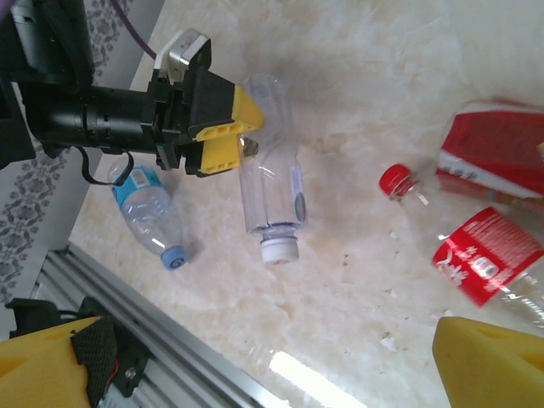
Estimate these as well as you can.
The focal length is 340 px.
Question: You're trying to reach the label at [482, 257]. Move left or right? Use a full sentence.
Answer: Relative to the end effector, the label at [482, 257] falls on the right.

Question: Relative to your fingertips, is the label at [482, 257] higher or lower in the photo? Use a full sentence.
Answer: The label at [482, 257] is higher in the photo.

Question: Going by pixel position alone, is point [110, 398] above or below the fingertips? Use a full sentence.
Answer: Point [110, 398] appears below the fingertips in the photo.

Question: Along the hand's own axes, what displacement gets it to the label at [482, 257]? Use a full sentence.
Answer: The TCP reaches the label at [482, 257] after a tool-frame translation of 14.0cm to the right, 5.3cm down and 11.5cm forward.

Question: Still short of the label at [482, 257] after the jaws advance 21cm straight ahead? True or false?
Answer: false

